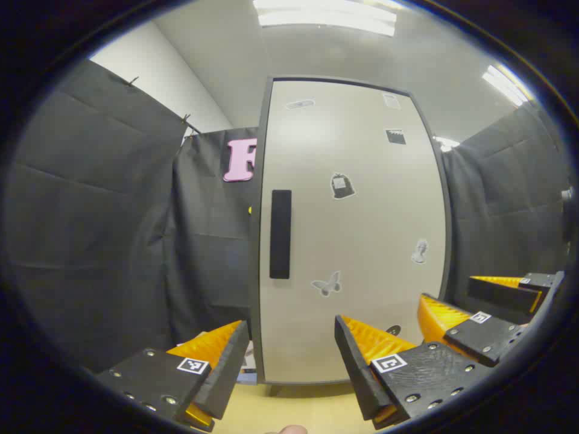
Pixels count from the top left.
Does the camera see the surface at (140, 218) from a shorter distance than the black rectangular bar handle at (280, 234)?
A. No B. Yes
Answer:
A
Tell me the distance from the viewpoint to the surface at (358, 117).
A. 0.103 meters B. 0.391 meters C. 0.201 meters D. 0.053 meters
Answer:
B
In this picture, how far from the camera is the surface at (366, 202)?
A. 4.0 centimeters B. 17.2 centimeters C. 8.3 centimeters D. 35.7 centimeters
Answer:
D
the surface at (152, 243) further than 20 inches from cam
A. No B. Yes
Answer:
B
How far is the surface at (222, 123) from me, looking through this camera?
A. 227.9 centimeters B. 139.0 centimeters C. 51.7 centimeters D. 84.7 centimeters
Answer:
A
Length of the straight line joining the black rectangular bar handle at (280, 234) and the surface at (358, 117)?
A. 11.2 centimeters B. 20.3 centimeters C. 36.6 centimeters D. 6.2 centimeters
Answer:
C
